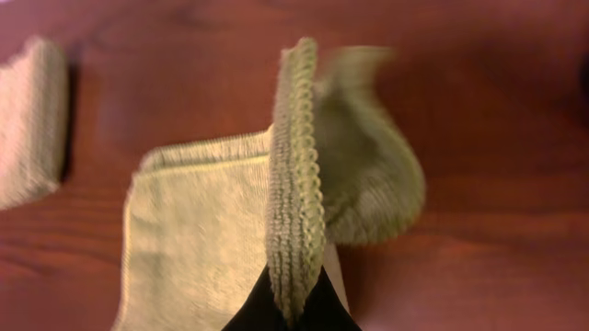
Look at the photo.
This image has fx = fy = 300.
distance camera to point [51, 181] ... 26.8 centimeters.
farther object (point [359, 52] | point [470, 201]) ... Point [359, 52].
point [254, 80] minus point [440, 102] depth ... 4.4 centimeters.
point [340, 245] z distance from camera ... 20.8 centimeters.
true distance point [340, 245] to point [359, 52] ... 15.3 centimeters.
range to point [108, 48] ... 31.6 centimeters.
